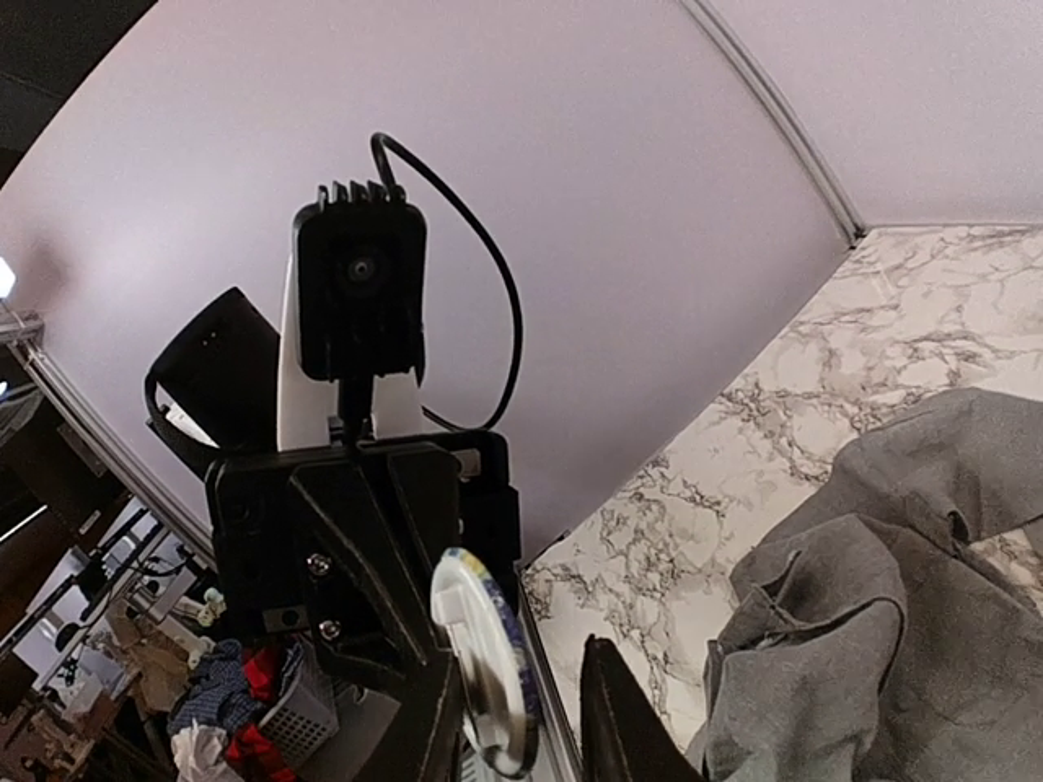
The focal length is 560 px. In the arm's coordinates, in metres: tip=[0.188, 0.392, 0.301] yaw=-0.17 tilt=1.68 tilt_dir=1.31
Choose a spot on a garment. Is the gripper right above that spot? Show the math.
Garment: at (877, 655)
Spot straight below the gripper: (514, 671)
Gap right in the image ≈ 0.062 m
Gap up in the image ≈ 0.072 m
Image right, in the arm's axes = (cos(yaw), sin(yaw)) = (cos(-0.17), sin(-0.17)) = (0.986, -0.169)
Image up, in the arm's axes = (-sin(yaw), cos(yaw)) = (0.169, 0.986)
Move = gap right × image right + gap up × image up = 0.062 × (0.986, -0.169) + 0.072 × (0.169, 0.986) = (0.073, 0.061) m
Target = tip + move = (0.188, 0.392) + (0.073, 0.061) = (0.261, 0.453) m
Distance to move = √(0.073² + 0.061²) = 0.095 m
Lined up (within 0.02 m)? 0.095 ≥ 0.02, so no
